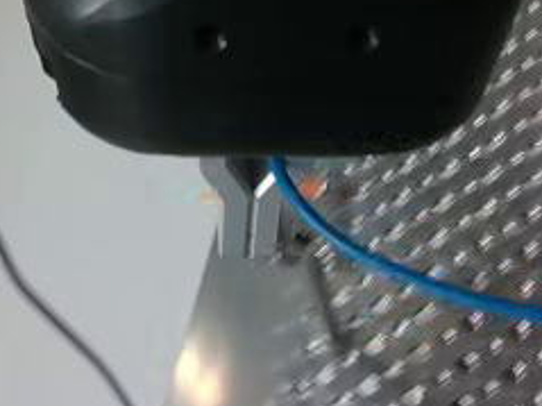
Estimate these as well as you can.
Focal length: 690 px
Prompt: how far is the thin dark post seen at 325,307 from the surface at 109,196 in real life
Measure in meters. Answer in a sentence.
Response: The distance separating the surface at 109,196 and the thin dark post seen at 325,307 is roughly 0.146 meters.

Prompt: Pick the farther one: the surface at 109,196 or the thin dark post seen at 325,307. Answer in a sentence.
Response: Of the surface at 109,196 and the thin dark post seen at 325,307, the more distant from the viewpoint is the surface at 109,196.

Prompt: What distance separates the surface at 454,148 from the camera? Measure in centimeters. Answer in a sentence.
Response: Relative to the camera, the surface at 454,148 sits at a depth of 37.3 centimeters.

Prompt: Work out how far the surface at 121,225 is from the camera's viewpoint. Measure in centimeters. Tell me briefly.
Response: The surface at 121,225 is at a depth of 39.4 centimeters.

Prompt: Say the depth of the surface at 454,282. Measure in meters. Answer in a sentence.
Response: Seen from the camera, the surface at 454,282 lies at a depth of 0.342 meters.

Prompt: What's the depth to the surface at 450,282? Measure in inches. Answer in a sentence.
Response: From the viewpoint of this photo, the surface at 450,282 is 13.5 inches away.

